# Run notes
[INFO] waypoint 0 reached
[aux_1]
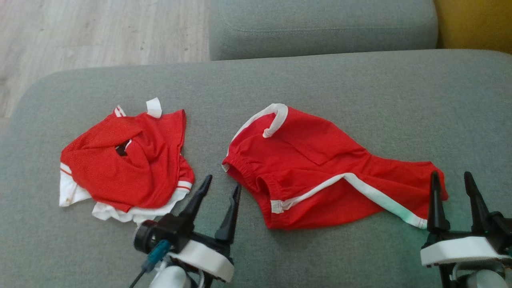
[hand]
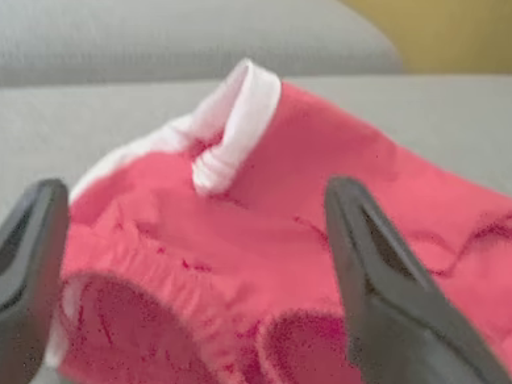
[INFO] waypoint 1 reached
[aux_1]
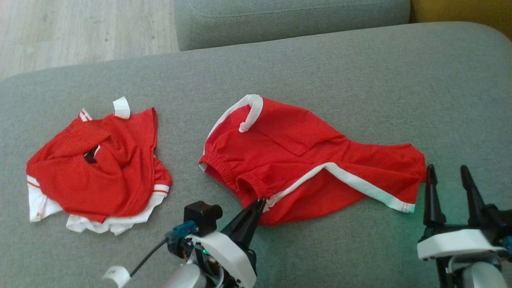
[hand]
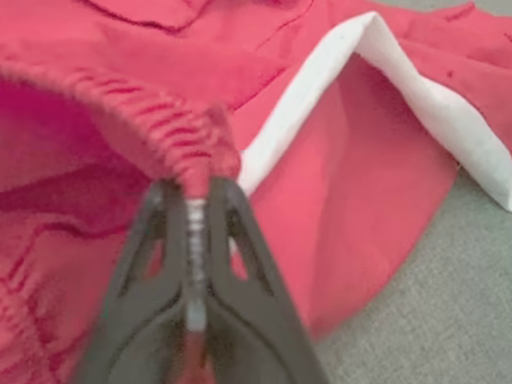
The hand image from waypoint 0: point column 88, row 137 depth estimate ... 34.2 cm
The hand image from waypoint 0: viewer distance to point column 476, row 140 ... 43.7 cm
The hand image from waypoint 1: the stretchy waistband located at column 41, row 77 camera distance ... 10.4 cm
